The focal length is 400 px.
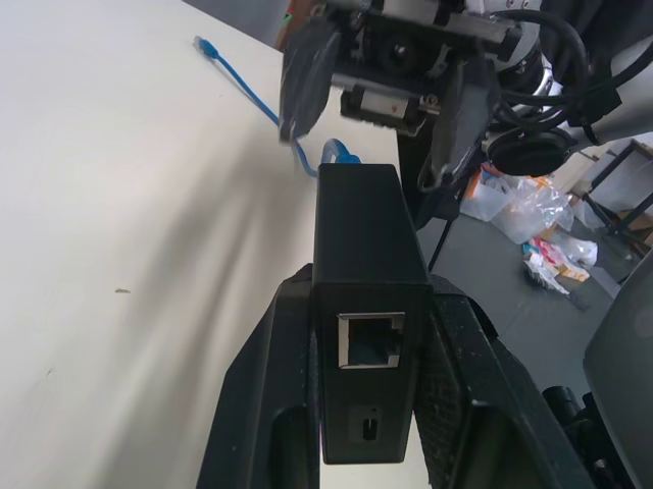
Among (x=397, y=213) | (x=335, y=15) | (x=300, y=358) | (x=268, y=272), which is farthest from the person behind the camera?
(x=268, y=272)

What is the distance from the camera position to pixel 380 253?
0.248 feet

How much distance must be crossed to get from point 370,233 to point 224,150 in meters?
0.239

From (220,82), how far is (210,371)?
0.998ft

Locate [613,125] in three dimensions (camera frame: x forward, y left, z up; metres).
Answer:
(0.285, -0.207, 0.087)

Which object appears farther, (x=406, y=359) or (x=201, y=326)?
(x=201, y=326)

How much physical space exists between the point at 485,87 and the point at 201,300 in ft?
0.494

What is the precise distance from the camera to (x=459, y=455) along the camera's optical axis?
6.2cm

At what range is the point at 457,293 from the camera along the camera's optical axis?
76mm

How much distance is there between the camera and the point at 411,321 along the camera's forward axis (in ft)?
0.237

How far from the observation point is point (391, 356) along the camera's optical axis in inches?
2.98

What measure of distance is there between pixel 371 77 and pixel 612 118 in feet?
0.709

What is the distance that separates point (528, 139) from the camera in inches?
11.73

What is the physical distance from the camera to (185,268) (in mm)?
202

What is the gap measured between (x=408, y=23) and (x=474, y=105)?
54 mm

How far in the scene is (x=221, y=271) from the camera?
21.1cm

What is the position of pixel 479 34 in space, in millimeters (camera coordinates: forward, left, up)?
(154, -59, 83)

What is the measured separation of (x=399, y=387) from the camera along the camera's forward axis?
0.079 meters

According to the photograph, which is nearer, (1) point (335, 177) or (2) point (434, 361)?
(2) point (434, 361)

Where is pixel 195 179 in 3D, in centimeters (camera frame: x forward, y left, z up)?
(25.4, 8.3, 4.2)

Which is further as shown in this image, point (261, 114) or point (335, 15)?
point (261, 114)

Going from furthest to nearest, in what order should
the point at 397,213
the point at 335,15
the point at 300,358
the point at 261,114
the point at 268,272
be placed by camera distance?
the point at 261,114 > the point at 268,272 > the point at 335,15 > the point at 397,213 > the point at 300,358

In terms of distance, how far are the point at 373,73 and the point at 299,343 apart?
0.462 feet
